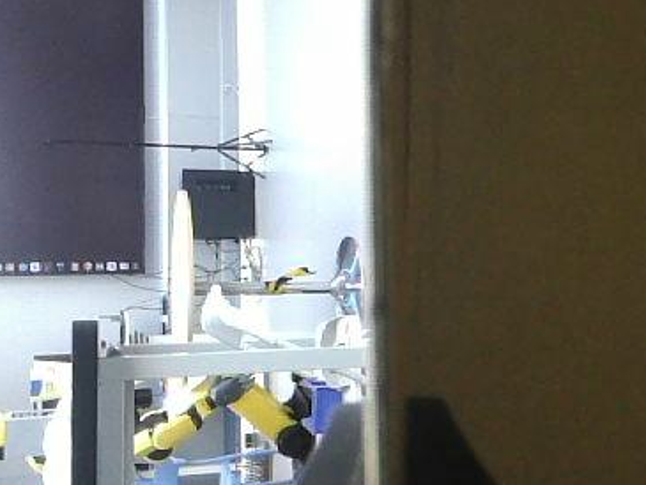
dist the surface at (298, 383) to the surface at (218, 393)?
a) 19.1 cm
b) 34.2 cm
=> b)
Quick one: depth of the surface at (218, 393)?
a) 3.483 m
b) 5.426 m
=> a)
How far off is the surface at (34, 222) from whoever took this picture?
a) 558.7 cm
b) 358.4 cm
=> a)
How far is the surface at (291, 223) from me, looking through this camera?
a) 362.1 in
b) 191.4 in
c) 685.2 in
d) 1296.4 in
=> b)
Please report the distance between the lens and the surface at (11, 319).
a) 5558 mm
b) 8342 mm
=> a)
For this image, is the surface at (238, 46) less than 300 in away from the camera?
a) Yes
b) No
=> a)
